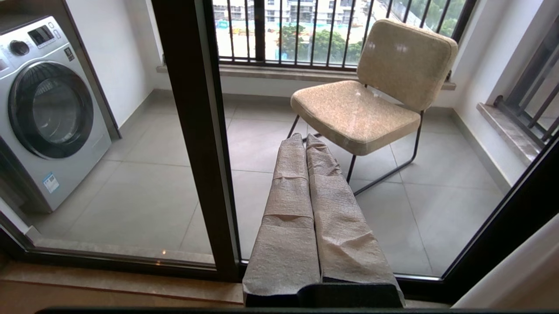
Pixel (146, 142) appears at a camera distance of 1.8m.
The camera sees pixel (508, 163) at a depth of 1.5m.
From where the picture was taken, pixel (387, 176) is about 1.6m away.
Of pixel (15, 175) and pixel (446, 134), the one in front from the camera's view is pixel (15, 175).
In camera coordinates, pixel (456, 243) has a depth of 1.3m.
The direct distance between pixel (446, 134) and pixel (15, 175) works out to 2.3m.
